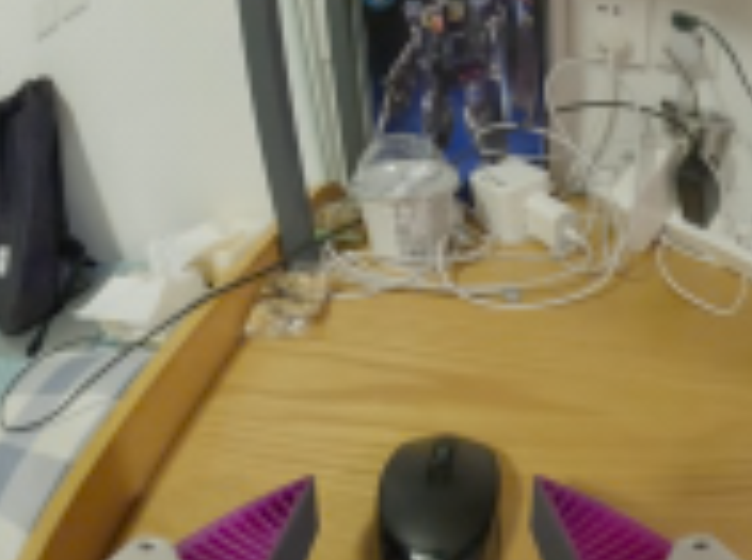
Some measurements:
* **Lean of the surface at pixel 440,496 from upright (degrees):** 81
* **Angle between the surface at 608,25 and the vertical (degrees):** 4
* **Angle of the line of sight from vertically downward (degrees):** 57
